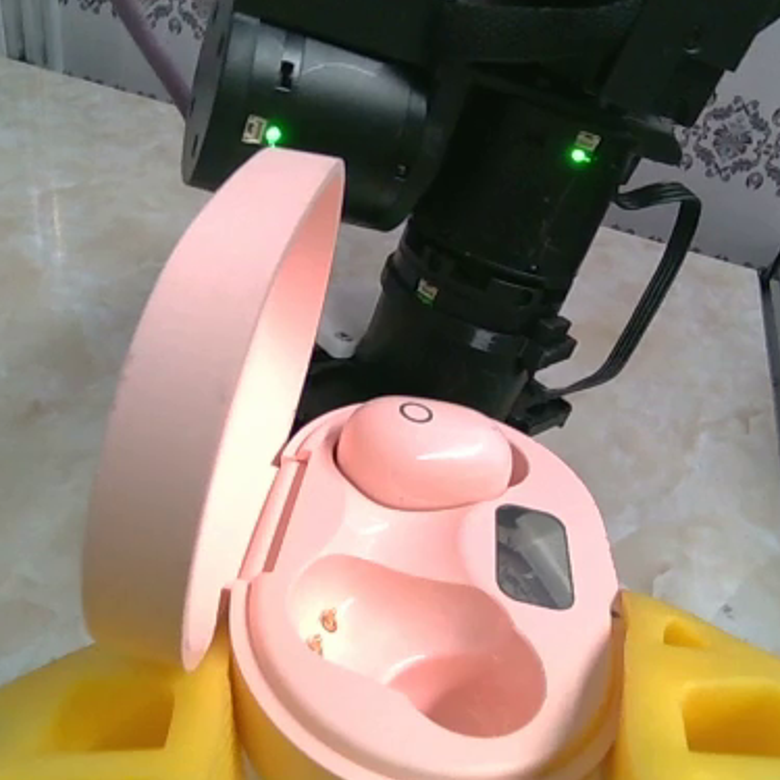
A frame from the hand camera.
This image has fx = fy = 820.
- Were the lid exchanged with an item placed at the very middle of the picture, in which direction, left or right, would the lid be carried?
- Right
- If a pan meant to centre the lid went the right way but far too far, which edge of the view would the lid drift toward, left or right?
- Right
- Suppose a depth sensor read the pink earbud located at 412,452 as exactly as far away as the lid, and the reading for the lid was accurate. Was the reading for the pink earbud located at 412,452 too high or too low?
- Too low
